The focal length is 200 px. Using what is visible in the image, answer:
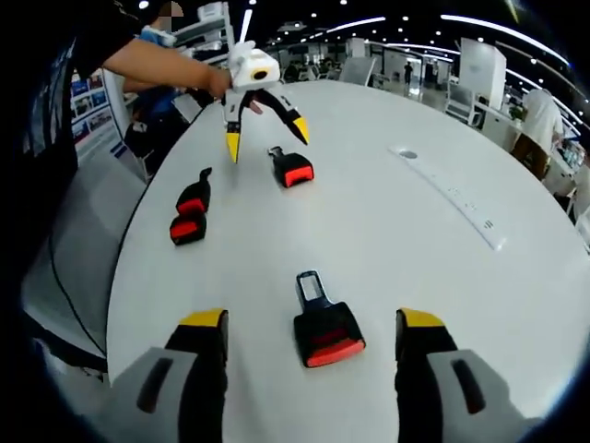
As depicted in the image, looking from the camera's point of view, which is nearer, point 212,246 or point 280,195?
point 212,246

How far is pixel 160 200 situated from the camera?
0.33 metres

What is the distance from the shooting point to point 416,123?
1.593ft

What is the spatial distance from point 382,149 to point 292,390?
1.376 ft

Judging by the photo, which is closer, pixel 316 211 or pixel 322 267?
pixel 322 267

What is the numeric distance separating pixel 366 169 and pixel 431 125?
431mm

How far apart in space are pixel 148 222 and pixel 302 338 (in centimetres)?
34.3

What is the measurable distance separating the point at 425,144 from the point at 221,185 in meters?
0.46

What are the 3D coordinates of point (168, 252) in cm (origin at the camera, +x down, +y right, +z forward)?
(3.7, -19.4, 22.9)

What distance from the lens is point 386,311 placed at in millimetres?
154

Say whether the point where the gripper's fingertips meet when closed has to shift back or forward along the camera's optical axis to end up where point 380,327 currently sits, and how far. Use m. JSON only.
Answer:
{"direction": "forward", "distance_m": 0.020}

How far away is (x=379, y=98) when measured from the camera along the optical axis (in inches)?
29.70

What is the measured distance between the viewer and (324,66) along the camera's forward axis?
4.60 m

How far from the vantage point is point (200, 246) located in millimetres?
231

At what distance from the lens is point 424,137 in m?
0.41

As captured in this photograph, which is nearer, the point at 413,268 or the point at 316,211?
the point at 413,268

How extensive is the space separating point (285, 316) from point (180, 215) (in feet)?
0.67

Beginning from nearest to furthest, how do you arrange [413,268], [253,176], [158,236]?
1. [413,268]
2. [158,236]
3. [253,176]

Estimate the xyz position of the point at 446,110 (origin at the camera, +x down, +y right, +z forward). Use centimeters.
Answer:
(-169.3, 209.5, 186.7)

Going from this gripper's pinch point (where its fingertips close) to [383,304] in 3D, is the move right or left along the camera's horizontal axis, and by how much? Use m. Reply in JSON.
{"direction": "right", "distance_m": 0.071}

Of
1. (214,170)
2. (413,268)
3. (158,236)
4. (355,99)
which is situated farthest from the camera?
(355,99)

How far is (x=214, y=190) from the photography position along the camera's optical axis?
0.32 meters

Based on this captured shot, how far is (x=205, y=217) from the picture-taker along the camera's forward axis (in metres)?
0.26

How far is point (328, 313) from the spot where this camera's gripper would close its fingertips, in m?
0.02

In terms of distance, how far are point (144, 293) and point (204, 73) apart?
1.233 feet

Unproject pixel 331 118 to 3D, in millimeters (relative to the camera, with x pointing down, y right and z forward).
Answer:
(-323, 85, 516)

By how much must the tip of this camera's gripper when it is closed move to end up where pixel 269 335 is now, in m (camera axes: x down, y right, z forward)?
(0.035, -0.034, 0.027)
